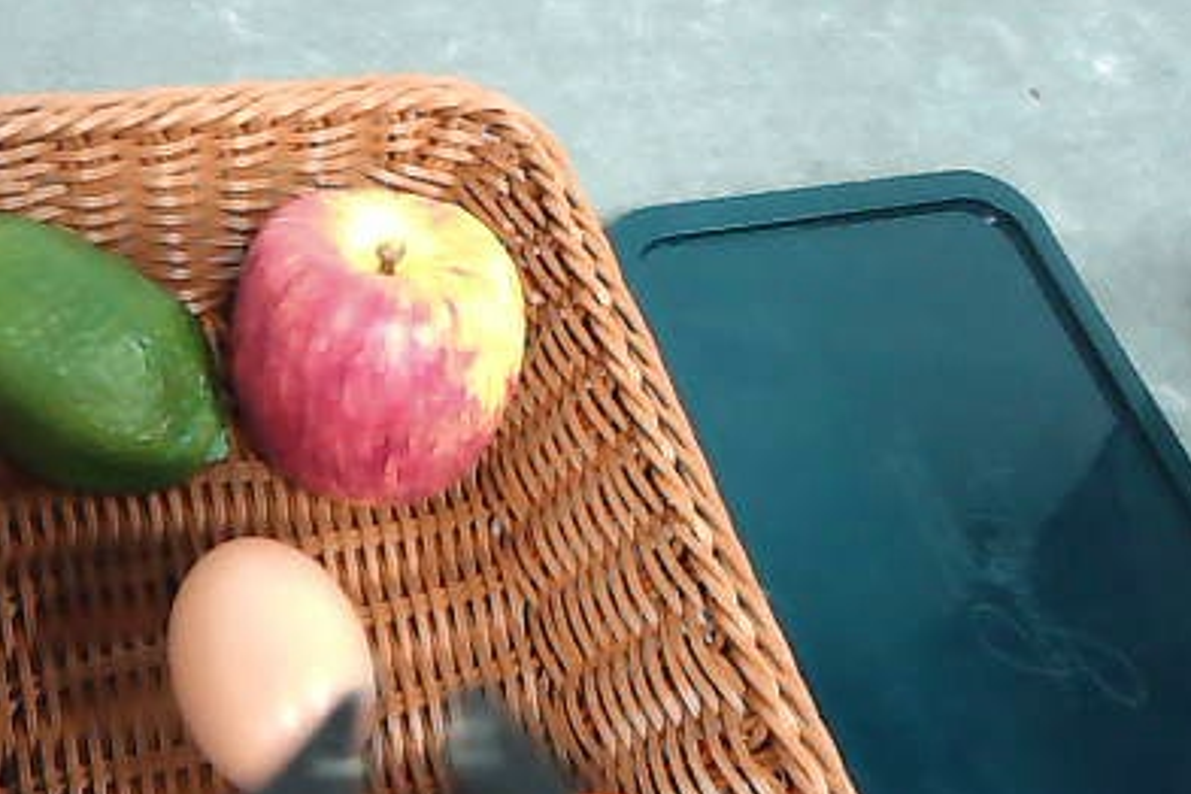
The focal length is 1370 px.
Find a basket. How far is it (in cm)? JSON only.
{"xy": [4, 786], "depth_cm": 30.1}
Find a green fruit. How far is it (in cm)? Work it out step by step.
Pixel: (31, 331)
Edge pixels: (4, 453), (117, 259)
Size in pixels = sqrt((117 - 4)**2 + (453 - 259)**2) = 225 px
Real size ~ 5.2 cm
Depth = focal length * real size / size in pixels = 1370 * 5.2 / 225 = 31.7 cm
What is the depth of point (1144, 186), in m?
0.500
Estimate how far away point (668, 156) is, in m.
0.461
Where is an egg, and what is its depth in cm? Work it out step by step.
Pixel: (268, 634)
Edge pixels: (181, 711), (338, 587)
Size in pixels = sqrt((338 - 181)**2 + (711 - 587)**2) = 200 px
Real size ~ 4.2 cm
Depth = focal length * real size / size in pixels = 1370 * 4.2 / 200 = 28.8 cm
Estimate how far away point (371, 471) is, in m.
0.319
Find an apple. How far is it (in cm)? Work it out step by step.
Pixel: (380, 301)
Edge pixels: (337, 496), (413, 194)
Size in pixels = sqrt((413 - 337)**2 + (496 - 194)**2) = 311 px
Real size ~ 7.5 cm
Depth = focal length * real size / size in pixels = 1370 * 7.5 / 311 = 33.0 cm
